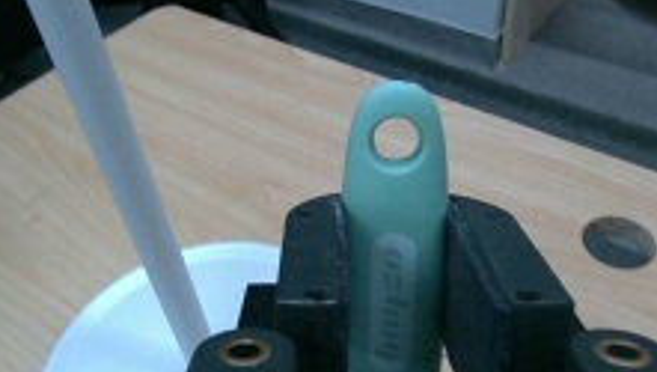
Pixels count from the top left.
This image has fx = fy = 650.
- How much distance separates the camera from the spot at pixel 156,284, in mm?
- 316 mm
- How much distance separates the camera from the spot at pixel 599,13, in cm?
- 181.0 cm
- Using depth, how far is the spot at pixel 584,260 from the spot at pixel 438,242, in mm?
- 368 mm
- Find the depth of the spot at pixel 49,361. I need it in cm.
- 39.4 cm
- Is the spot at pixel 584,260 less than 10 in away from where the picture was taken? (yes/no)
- No
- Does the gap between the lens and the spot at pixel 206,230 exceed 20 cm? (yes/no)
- Yes
